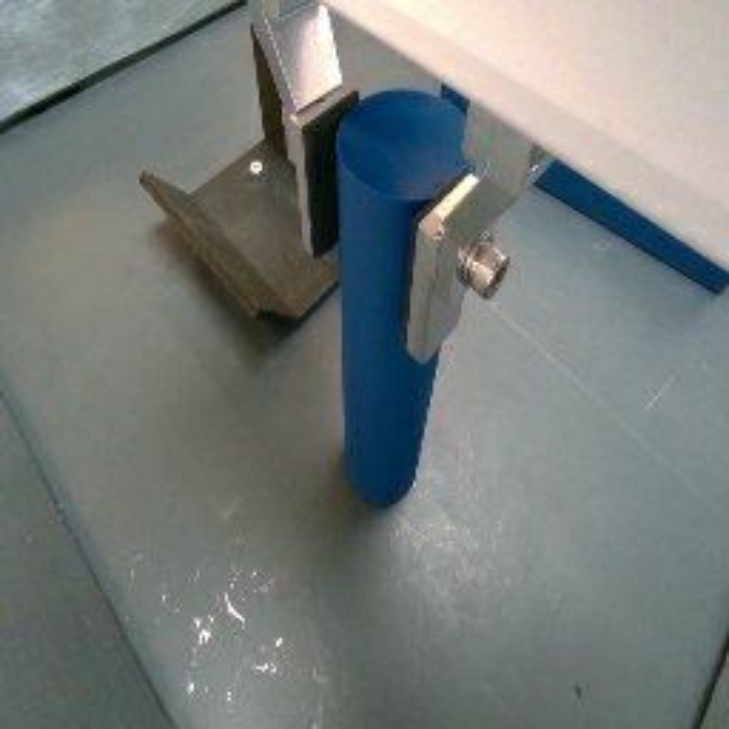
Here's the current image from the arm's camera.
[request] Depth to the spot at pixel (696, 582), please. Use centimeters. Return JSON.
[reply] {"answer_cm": 22.4}
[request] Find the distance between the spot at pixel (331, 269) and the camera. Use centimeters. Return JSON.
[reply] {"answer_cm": 29.6}
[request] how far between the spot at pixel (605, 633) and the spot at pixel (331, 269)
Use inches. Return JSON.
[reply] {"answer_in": 8.5}
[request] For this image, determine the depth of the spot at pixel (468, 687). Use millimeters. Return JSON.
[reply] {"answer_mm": 203}
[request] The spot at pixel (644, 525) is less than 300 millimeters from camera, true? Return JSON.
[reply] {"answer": true}
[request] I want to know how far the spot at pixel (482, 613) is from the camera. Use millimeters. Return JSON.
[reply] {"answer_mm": 216}
